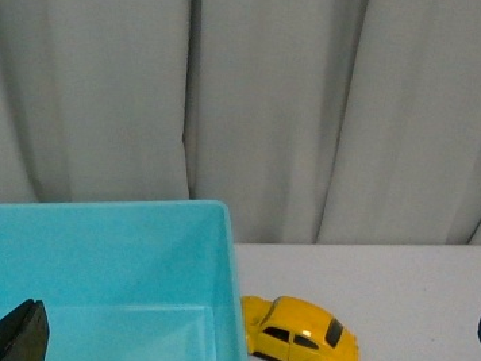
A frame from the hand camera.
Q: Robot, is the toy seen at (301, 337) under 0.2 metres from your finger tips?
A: Nope
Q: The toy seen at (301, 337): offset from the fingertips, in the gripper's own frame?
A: 0.060 metres right, then 0.215 metres down, then 0.205 metres forward
